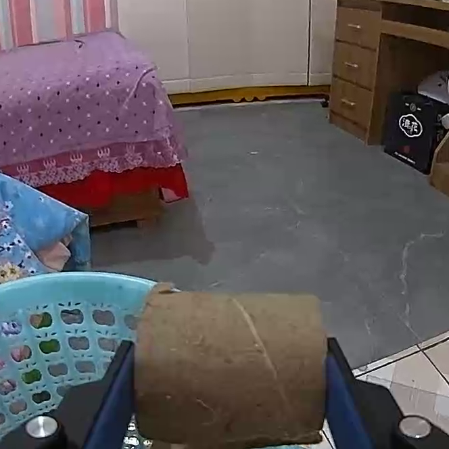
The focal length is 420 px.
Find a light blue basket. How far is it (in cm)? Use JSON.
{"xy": [8, 348], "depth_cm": 25.9}
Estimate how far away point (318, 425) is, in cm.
10.3
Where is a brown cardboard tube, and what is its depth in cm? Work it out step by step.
Location: (230, 372)
Opposite edges: (134, 374), (324, 379)
Span in pixels = √((324 - 134)² + (379 - 374)²) = 190 px
Real span ≈ 5.0 cm
Depth = focal length · real span / span in pixels = 420 · 5.0 / 190 = 11.1 cm
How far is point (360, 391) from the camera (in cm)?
9.0
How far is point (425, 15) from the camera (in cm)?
142.8
